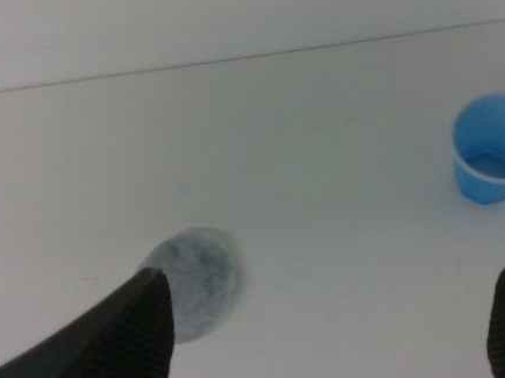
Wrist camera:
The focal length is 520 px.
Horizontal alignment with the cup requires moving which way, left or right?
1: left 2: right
2
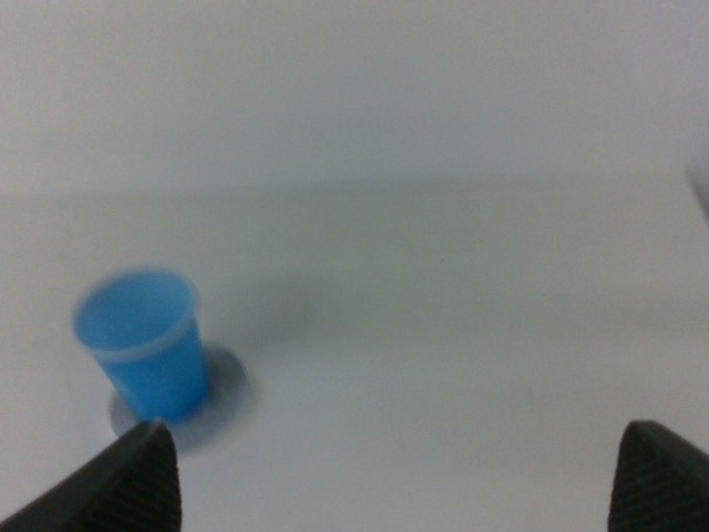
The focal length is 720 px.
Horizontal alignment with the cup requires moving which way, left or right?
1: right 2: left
2
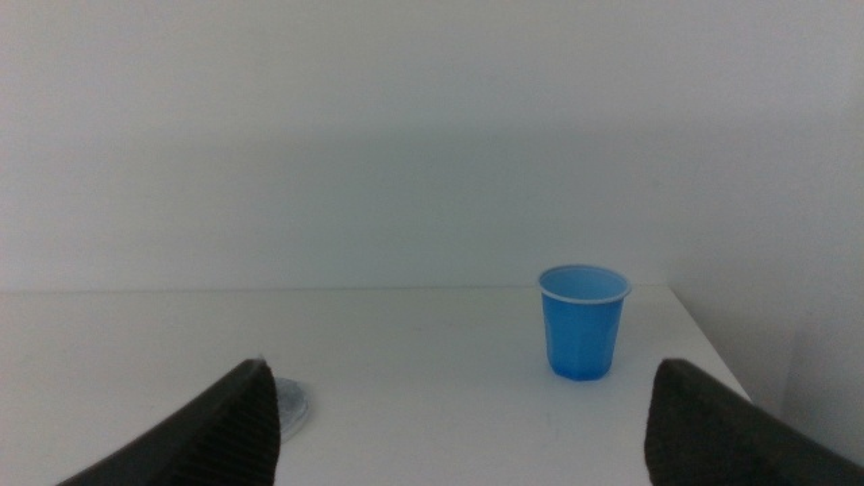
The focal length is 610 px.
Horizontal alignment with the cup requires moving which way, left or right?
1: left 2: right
2
